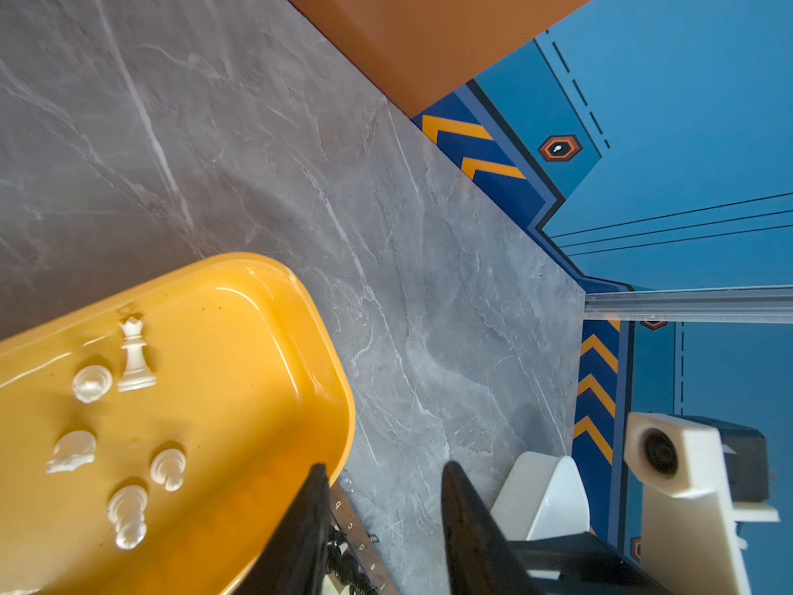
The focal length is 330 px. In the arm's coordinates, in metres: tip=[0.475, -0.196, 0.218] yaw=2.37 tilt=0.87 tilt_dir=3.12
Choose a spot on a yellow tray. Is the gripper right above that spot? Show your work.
Yellow tray: pixel (242, 361)
Going straight down, the gripper lands at: (205, 386)
Error right in the picture ≈ 0.024 m
Error up in the picture ≈ 0.015 m
Picture right, in the arm's axes = (cos(yaw), sin(yaw)) = (cos(2.37), sin(2.37)) = (-0.717, 0.697)
Picture up, in the arm's axes = (-sin(yaw), cos(yaw)) = (-0.697, -0.717)
Move = error right × picture right + error up × picture up = 0.024 × (-0.717, 0.697) + 0.015 × (-0.697, -0.717) = (-0.028, 0.006) m
New position = tip + move = (0.475, -0.196) + (-0.028, 0.006) = (0.447, -0.190) m
Length of the move = √((-0.028)² + 0.006²) = 0.029 m
Lined up (within 0.02 m)? 0.029 ≥ 0.02, so no
